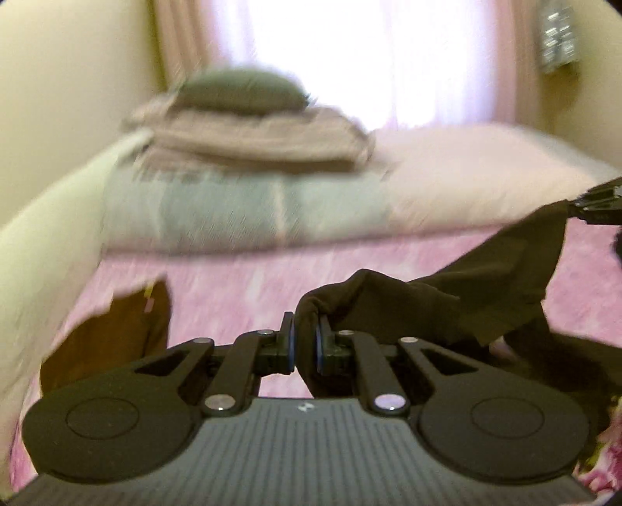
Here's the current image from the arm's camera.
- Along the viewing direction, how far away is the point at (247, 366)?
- 3.1in
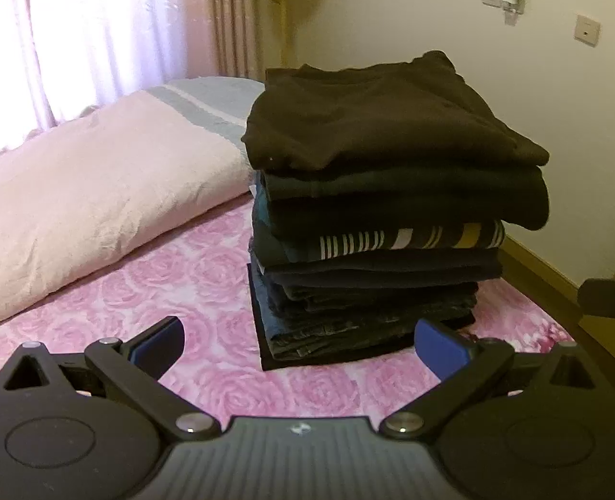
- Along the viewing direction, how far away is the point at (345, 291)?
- 18.8in
